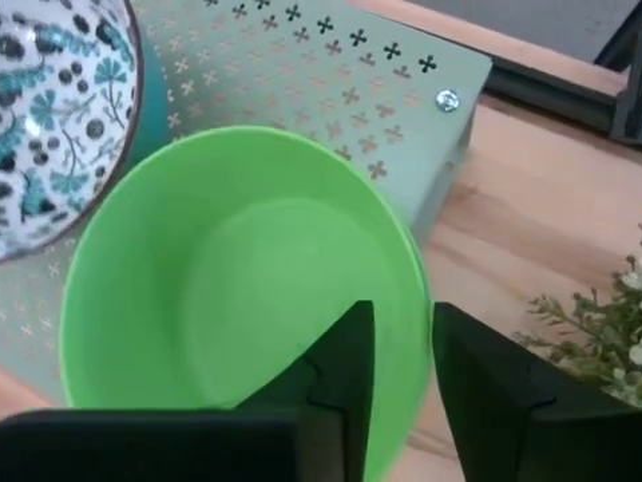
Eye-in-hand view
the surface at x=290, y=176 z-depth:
14.2cm
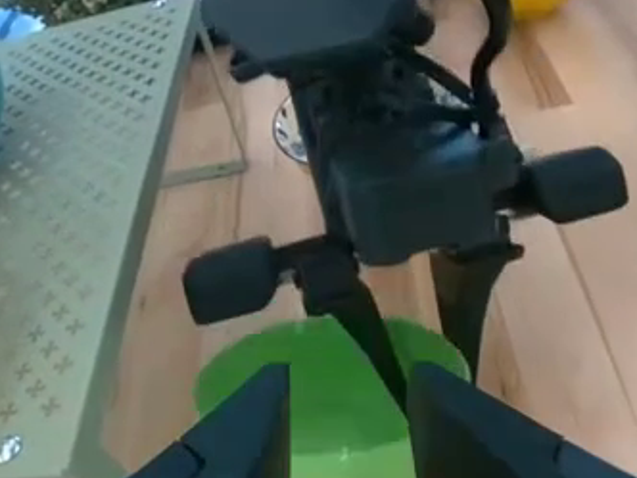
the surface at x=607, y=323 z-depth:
32.0cm
